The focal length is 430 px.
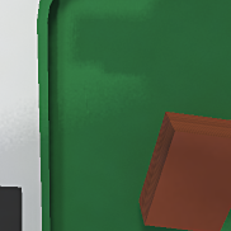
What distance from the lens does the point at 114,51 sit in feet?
0.628

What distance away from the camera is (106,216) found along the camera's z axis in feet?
0.760

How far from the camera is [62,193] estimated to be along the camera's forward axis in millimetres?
222

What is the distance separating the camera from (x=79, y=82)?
0.642 feet

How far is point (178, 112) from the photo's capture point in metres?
0.208

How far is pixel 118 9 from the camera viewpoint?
184 mm
